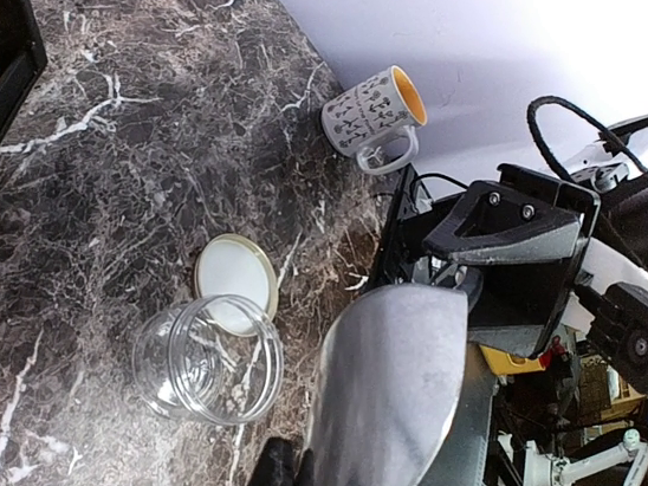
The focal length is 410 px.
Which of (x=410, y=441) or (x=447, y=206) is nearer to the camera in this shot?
(x=410, y=441)

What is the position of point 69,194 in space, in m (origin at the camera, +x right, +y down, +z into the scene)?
(-0.170, -0.032, 0.233)

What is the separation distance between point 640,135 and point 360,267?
399 millimetres

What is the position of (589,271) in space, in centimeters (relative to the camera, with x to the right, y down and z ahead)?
(14.7, 1.6, 19.1)

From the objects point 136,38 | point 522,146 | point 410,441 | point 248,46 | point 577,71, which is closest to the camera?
point 410,441

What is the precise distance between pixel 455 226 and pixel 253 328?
0.692ft

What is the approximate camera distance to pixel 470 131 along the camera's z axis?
684 millimetres

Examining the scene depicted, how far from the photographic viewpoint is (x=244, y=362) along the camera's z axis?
0.316 m

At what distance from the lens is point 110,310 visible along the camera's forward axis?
0.238m

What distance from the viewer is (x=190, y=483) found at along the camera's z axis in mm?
241

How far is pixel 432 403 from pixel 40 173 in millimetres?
262

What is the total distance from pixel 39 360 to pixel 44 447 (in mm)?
53

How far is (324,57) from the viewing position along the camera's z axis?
66.6cm

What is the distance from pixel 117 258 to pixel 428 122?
600mm

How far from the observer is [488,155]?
2.301ft

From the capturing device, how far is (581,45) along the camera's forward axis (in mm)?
525

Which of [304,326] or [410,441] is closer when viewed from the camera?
[410,441]

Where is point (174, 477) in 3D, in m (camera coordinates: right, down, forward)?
(-0.099, 0.161, 0.233)

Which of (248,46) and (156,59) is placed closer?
(156,59)

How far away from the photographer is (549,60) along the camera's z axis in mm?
561

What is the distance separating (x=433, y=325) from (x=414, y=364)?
13 mm

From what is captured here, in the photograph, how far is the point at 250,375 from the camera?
316mm

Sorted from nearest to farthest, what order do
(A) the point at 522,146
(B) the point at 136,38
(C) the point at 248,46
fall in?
(B) the point at 136,38 < (C) the point at 248,46 < (A) the point at 522,146
